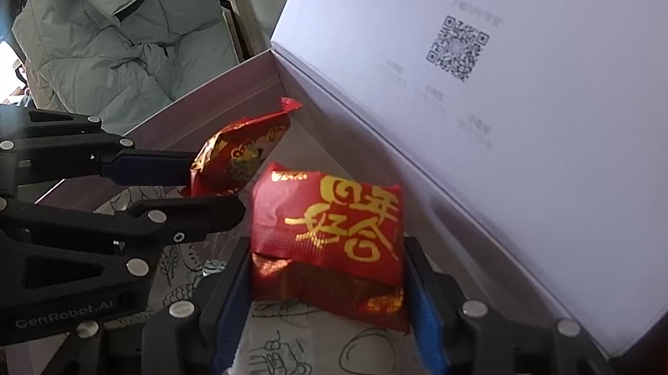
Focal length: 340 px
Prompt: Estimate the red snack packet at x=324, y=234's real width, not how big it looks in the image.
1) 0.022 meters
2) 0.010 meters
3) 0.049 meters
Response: 3

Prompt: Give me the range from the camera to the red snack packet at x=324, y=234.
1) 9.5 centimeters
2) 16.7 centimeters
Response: 1

